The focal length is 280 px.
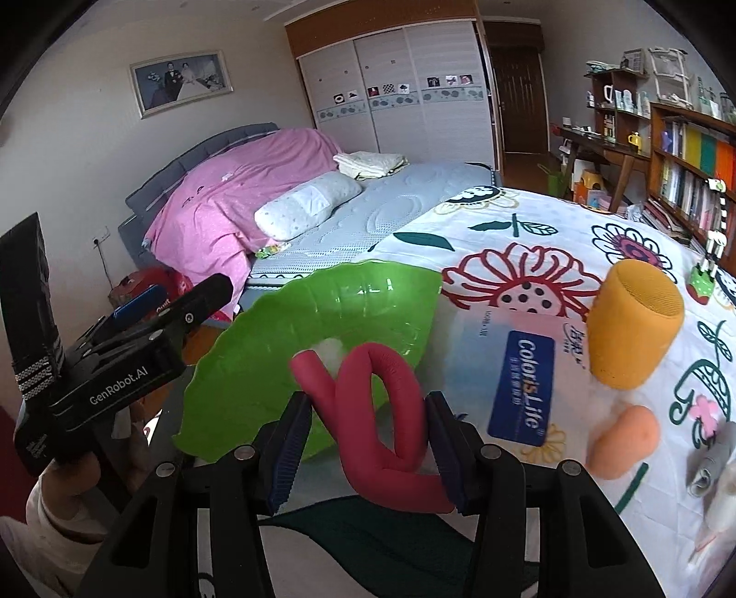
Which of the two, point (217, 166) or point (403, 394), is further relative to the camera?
point (217, 166)

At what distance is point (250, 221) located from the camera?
121.2 centimetres

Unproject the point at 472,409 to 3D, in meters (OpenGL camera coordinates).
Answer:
(0.052, -0.043, -0.134)

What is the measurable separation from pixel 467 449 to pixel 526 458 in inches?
2.32

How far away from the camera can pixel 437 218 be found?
0.421 metres

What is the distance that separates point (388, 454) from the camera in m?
0.097

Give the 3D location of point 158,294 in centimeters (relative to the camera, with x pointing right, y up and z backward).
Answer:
(-17.9, 2.5, -19.0)

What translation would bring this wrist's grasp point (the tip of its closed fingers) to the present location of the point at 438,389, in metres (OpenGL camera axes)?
(0.050, -0.012, -0.073)

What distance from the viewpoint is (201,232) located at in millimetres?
1107

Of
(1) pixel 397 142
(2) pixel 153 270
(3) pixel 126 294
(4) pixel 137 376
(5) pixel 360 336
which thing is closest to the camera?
(4) pixel 137 376

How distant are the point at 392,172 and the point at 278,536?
7.369ft

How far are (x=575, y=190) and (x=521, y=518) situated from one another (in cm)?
278.0

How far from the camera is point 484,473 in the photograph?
6.7cm

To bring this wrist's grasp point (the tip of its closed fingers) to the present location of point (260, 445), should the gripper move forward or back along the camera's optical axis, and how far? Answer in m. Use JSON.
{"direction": "back", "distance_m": 0.051}

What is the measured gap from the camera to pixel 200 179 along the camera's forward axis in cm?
129.5

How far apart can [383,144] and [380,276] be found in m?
3.554

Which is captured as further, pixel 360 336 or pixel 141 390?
pixel 360 336

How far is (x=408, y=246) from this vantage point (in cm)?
36.6

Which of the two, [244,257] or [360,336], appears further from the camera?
[244,257]

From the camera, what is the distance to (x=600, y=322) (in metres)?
0.151

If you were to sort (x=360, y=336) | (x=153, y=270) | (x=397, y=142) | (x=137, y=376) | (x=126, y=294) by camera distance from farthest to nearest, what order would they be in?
(x=397, y=142), (x=153, y=270), (x=126, y=294), (x=360, y=336), (x=137, y=376)

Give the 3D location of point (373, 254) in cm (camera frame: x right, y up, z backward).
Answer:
(0.4, 9.4, -37.3)

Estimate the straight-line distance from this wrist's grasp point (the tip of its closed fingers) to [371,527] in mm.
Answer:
87

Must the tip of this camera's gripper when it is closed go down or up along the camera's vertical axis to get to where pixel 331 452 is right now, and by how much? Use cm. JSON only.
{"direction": "down", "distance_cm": 5.4}

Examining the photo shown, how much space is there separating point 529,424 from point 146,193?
2214 mm

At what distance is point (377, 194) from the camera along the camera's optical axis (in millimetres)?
1607

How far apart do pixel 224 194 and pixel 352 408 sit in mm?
1439
